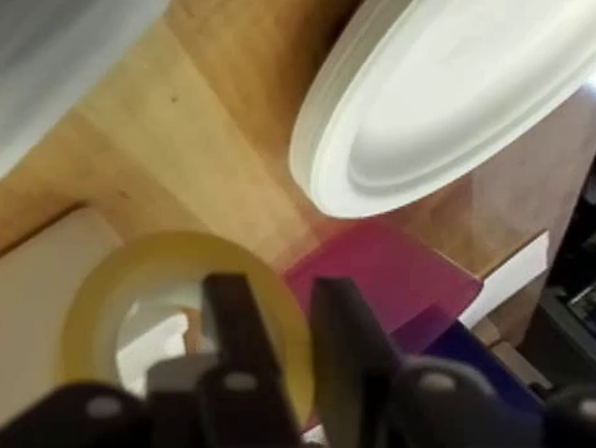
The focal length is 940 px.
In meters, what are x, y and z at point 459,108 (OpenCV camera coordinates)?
(0.052, -0.038, 0.329)

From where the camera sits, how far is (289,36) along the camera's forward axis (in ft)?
0.784

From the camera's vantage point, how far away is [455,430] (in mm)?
121

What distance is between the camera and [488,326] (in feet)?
3.762

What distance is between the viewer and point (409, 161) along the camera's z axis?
0.323 metres

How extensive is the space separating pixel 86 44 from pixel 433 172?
0.657ft

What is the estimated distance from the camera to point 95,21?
0.144 metres

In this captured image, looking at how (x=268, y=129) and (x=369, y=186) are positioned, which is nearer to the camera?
(x=268, y=129)

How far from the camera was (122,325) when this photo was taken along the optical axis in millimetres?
171

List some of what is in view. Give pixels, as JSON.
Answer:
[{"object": "yellow ring-shaped roll", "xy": [149, 271]}]

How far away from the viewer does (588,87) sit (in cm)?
49.4

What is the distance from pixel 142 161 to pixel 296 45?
0.161ft

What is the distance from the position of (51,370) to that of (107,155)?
5.4 cm

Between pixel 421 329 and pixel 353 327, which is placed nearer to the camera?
pixel 353 327

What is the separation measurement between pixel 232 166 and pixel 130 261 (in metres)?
0.108

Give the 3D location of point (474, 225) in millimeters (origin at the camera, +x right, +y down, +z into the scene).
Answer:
(101, 1, 584)

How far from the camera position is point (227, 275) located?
0.166 m

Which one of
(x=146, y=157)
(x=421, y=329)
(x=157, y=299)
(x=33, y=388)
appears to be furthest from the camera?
(x=421, y=329)
